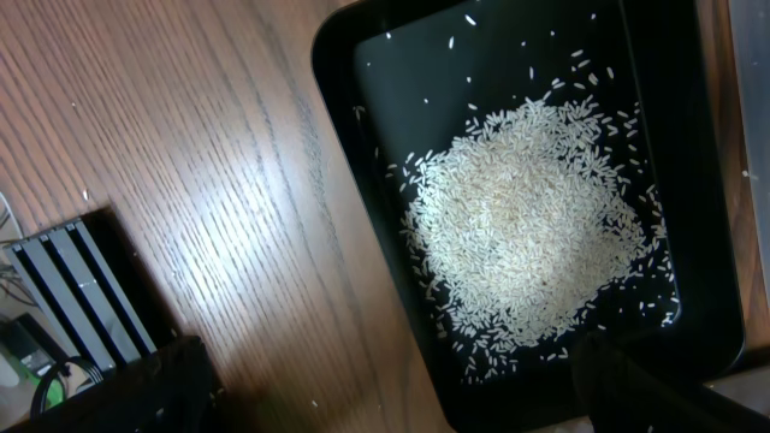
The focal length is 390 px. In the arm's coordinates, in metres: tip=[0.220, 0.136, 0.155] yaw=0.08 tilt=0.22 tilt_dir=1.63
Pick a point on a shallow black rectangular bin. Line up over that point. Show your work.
Shallow black rectangular bin: pixel (375, 77)
Going straight down, the gripper lands at: (385, 210)
Gap right in the picture ≈ -0.006 m
Gap up in the picture ≈ 0.082 m
Picture right, in the arm's axes = (cos(yaw), sin(yaw)) = (cos(0.08), sin(0.08)) = (0.997, 0.080)
Picture up, in the arm's axes = (-sin(yaw), cos(yaw)) = (-0.080, 0.997)
Move = gap right × picture right + gap up × picture up = -0.006 × (0.997, 0.080) + 0.082 × (-0.080, 0.997) = (-0.013, 0.081) m
Target = tip + move = (0.220, 0.136) + (-0.013, 0.081) = (0.207, 0.217) m
Distance to move = √((-0.013)² + 0.081²) = 0.082 m
Lined up already (within 0.02 m)? 0.082 ≥ 0.02, so no
